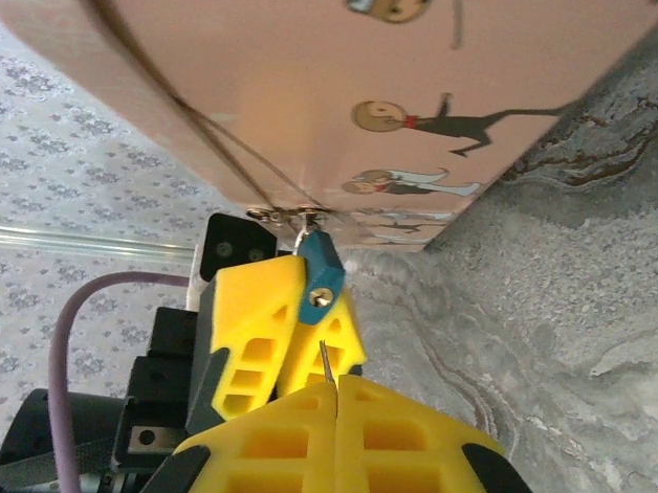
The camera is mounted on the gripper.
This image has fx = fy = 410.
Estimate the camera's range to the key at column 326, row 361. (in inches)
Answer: 5.8
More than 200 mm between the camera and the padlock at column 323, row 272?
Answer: nope
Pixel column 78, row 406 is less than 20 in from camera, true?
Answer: yep
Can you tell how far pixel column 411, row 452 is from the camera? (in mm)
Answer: 62
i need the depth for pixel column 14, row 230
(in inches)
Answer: 30.2
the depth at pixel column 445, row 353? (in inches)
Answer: 9.2
